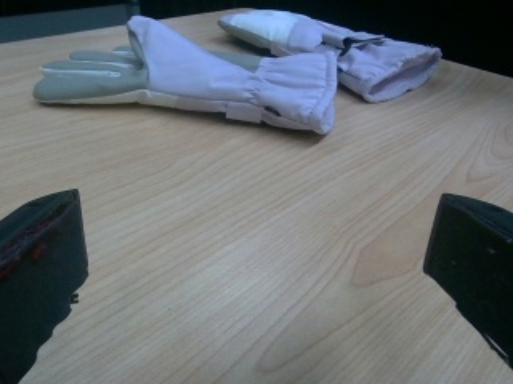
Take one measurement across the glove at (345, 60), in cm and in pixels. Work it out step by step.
True size ~ 22.6 cm
Endpoints: (226, 31), (425, 80)
Size in pixels = sqrt((425 - 226)**2 + (80 - 31)**2) = 205 px
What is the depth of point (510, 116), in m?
0.30
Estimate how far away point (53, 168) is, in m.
0.22
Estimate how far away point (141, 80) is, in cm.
27.1
